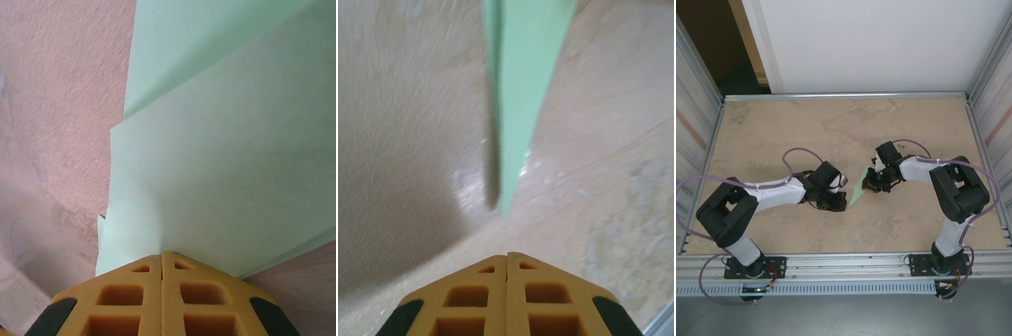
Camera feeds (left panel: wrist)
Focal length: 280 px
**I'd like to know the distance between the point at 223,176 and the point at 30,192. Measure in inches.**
4 inches

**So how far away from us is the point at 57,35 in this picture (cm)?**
8 centimeters

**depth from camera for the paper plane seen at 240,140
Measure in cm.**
6 centimeters

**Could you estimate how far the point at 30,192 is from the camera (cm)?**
14 centimeters

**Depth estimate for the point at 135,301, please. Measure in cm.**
7 centimeters

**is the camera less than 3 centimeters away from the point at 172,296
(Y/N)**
N

